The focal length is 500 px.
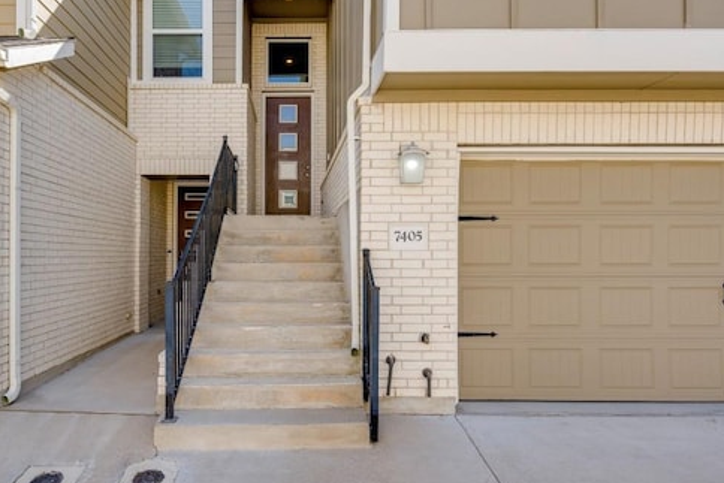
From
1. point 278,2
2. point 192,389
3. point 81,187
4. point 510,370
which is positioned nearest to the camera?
point 192,389

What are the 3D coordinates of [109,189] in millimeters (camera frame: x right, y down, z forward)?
(-3277, -680, 6316)

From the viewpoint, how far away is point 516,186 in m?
4.40

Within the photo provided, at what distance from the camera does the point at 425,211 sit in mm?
4129

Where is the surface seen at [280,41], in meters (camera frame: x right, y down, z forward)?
(-1.43, -3.51, 8.54)

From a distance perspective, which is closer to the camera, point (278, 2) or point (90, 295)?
point (90, 295)

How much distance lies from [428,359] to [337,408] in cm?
86

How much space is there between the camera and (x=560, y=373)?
4.49m

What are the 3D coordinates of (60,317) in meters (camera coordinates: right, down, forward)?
(-3.08, 0.78, 5.00)

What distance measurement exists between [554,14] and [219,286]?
357 cm

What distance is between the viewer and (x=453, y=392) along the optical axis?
13.8 feet

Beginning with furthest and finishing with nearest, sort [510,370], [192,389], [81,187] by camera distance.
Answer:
1. [81,187]
2. [510,370]
3. [192,389]

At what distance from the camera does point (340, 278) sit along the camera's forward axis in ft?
16.3

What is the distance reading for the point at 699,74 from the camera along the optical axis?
3.71 m

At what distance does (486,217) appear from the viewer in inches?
173

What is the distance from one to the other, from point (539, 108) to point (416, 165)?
1137mm

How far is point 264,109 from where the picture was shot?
8.55 metres

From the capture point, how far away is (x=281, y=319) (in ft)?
14.6

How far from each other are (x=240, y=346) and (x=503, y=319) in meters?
2.25

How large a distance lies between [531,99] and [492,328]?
193 centimetres

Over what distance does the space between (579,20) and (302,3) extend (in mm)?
5445

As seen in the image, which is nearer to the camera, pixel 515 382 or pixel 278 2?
pixel 515 382

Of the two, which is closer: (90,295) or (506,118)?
(506,118)
